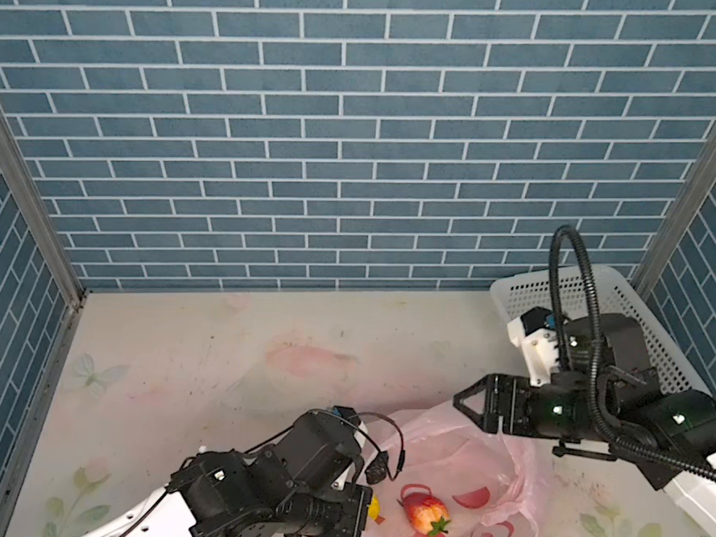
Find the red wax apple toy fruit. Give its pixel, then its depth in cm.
(427, 514), 88.2 cm
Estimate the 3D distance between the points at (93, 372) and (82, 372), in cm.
2.0
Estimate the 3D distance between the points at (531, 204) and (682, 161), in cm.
26.1
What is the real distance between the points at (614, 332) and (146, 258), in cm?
94.9
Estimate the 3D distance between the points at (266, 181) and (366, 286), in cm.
32.7
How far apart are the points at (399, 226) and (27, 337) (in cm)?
73.3
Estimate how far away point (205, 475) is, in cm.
51.0
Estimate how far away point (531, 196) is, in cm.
110.3
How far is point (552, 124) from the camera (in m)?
0.989
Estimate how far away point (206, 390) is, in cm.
108.7
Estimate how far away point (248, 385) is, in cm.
109.8
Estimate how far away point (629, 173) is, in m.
1.069
